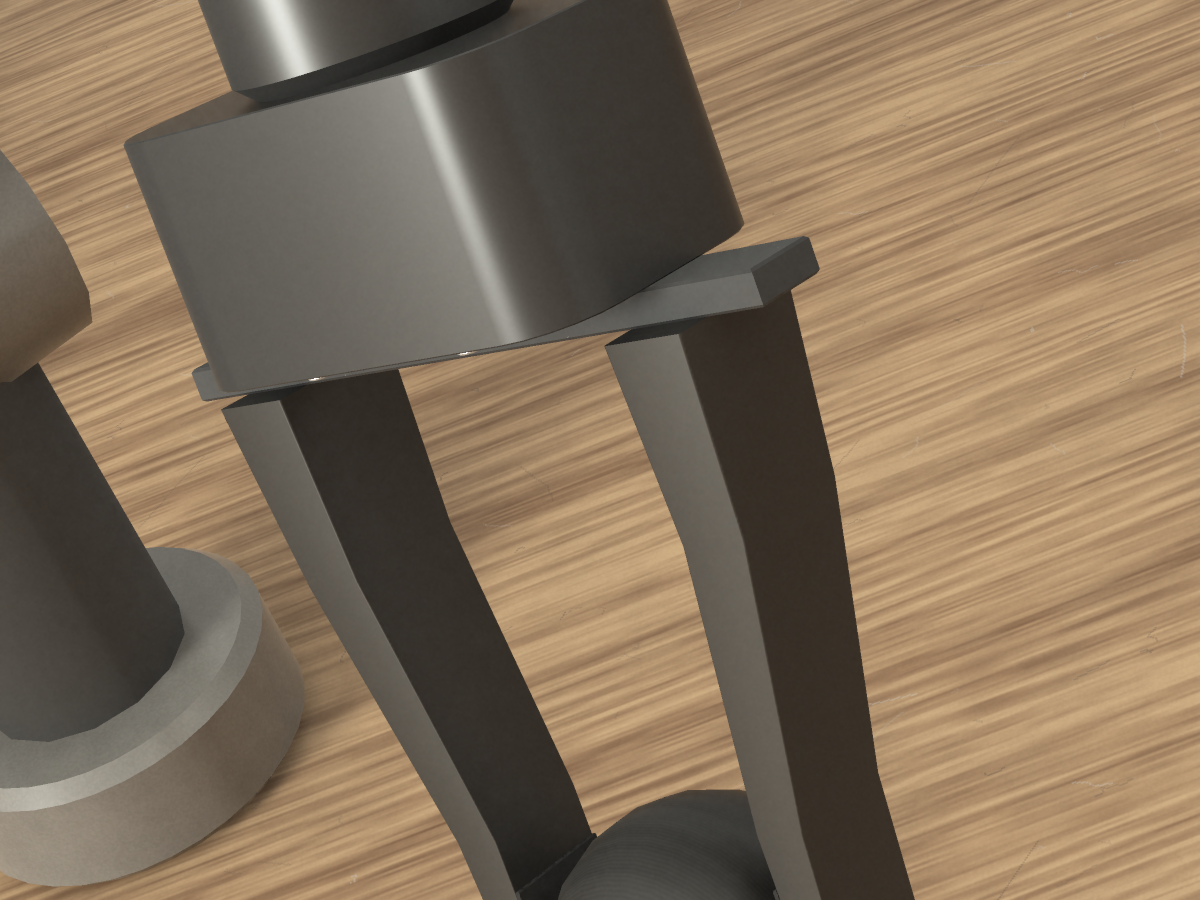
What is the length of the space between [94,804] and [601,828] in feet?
0.411

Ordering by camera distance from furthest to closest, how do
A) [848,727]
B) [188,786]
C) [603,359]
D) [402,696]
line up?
[603,359] > [188,786] > [402,696] > [848,727]

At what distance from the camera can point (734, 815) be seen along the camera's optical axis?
0.520 m

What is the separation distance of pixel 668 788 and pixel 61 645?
0.151 meters

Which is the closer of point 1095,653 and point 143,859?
point 1095,653

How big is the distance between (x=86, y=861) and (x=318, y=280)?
33.0 centimetres

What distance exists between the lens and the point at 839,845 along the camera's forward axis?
0.499 m

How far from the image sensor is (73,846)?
0.776m

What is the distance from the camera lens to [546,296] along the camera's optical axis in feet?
1.517

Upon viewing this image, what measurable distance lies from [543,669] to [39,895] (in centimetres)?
13.8

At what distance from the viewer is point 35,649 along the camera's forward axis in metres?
0.764

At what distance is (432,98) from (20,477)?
0.313 metres

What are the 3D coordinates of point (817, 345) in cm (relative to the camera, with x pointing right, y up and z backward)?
(5.9, 2.8, -85.9)

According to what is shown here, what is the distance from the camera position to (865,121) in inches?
36.88

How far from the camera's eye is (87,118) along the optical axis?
111.7cm

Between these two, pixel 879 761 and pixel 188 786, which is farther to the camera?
pixel 188 786

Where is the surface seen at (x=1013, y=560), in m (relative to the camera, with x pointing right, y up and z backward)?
(0.099, -0.026, -0.762)

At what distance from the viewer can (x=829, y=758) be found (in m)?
0.496

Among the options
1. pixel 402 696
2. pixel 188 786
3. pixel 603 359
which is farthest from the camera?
pixel 603 359

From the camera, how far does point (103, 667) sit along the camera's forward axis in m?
0.773

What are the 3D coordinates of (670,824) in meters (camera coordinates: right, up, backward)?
(0.012, -0.061, -0.519)

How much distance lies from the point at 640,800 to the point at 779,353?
0.922 ft
